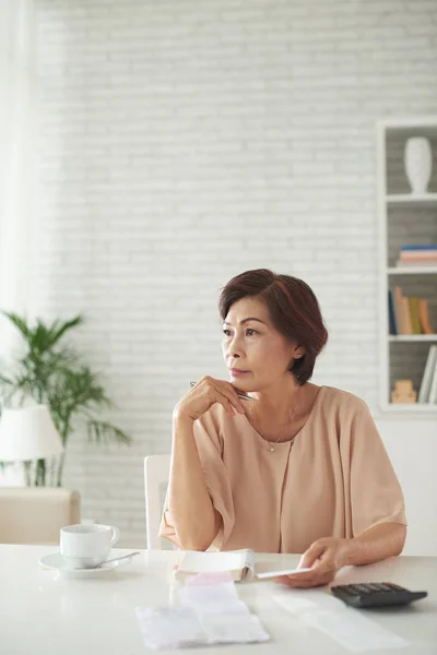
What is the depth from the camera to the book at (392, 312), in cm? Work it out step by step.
Edges: (390, 288), (393, 335)
Physical size across the line of sight ≈ 22.5 cm
Size in the image = sqrt((393 - 390)^2 + (335 - 288)^2) = 47 px
Focal length ≈ 770 px
Distance from the camera = focal length * physical size / size in the image = 770 * 22.5 / 47 = 368.6 cm
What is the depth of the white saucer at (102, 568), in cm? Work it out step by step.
Edges: (39, 561), (132, 560)
Physical size across the line of sight ≈ 17.0 cm
Size in the image = sqrt((132 - 39)^2 + (561 - 560)^2) = 93 px
Distance from the camera = focal length * physical size / size in the image = 770 * 17.0 / 93 = 140.8 cm
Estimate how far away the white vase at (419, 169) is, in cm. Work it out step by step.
Edges: (418, 136), (418, 194)
Physical size across the line of sight ≈ 28.0 cm
Size in the image = 194 - 136 = 58 px
Distance from the camera = focal length * physical size / size in the image = 770 * 28.0 / 58 = 371.7 cm
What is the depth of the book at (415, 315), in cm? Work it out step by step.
Edges: (413, 297), (416, 334)
Physical size across the line of sight ≈ 17.9 cm
Size in the image = sqrt((416 - 413)^2 + (334 - 297)^2) = 37 px
Distance from the camera = focal length * physical size / size in the image = 770 * 17.9 / 37 = 372.5 cm
